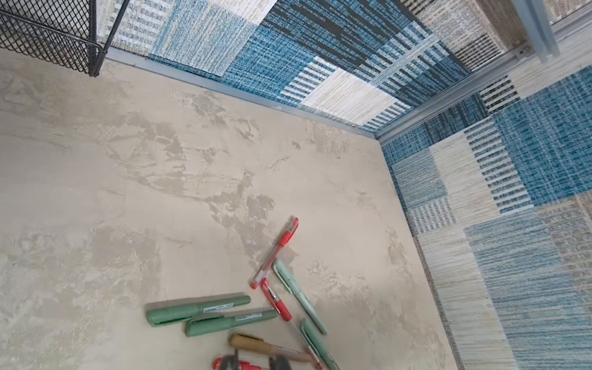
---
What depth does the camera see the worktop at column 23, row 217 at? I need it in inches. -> 10.2 inches
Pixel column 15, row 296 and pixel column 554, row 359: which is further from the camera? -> Pixel column 554, row 359
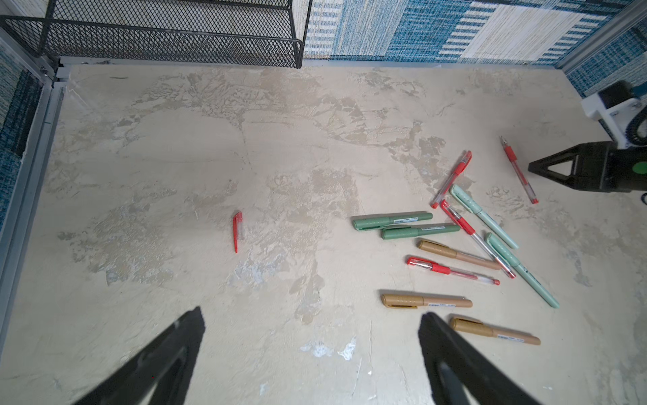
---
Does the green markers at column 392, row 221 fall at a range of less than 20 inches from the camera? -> Yes
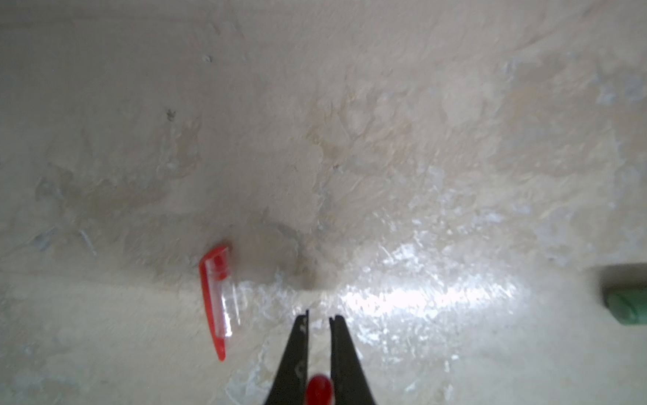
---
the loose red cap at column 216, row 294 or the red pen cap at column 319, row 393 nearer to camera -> The red pen cap
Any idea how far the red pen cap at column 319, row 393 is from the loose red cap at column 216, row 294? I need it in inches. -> 2.4 inches
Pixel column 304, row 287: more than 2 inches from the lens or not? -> Yes
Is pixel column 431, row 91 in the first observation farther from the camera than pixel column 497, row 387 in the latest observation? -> Yes
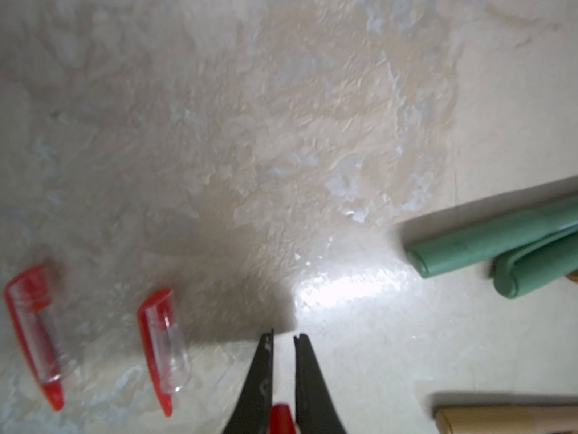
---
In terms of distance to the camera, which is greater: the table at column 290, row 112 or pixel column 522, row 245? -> Pixel column 522, row 245
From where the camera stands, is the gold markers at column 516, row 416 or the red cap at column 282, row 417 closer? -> The red cap
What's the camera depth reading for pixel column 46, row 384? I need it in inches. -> 3.4 inches
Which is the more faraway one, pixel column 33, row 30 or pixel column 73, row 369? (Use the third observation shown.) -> Pixel column 73, row 369
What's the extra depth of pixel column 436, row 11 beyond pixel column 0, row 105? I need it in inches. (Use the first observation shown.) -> 12.2 inches
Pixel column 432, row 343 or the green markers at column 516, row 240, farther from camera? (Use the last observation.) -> Pixel column 432, row 343
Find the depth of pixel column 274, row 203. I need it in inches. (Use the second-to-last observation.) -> 4.0 inches
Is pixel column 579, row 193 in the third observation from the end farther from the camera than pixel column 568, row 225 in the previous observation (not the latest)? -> Yes
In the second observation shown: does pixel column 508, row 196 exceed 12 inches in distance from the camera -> Yes
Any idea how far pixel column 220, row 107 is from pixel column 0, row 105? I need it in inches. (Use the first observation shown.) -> 11.3 inches
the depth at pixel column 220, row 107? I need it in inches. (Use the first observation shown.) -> 19.9 inches
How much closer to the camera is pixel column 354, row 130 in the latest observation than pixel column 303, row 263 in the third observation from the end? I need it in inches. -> 8.8 inches
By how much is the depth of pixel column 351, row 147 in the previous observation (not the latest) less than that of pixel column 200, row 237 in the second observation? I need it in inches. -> 8.1 inches
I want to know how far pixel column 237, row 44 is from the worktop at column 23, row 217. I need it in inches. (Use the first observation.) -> 14.9 inches
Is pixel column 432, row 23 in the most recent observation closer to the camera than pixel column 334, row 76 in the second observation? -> Yes
